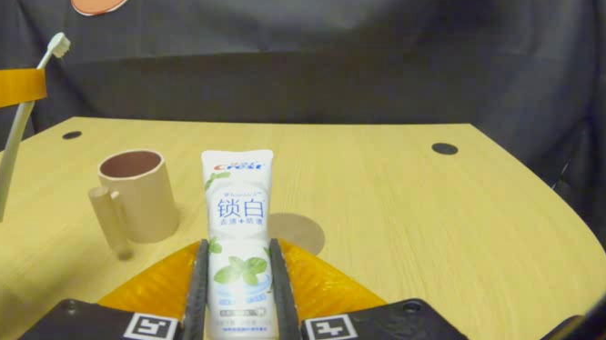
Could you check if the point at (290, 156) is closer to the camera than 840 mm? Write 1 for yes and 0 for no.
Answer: 1
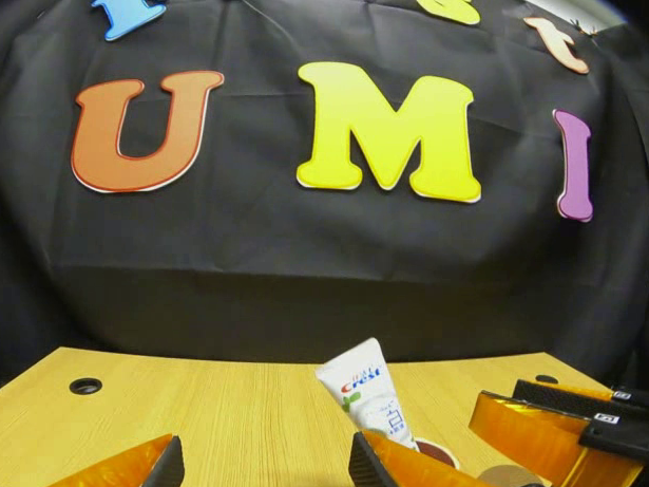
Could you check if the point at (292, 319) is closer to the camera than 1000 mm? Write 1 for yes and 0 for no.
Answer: 1
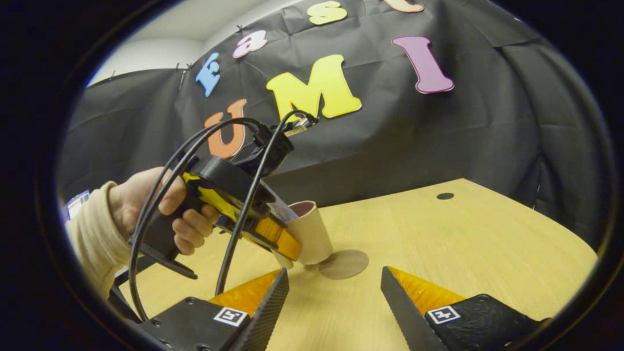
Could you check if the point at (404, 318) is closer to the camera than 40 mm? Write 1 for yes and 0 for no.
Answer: 0
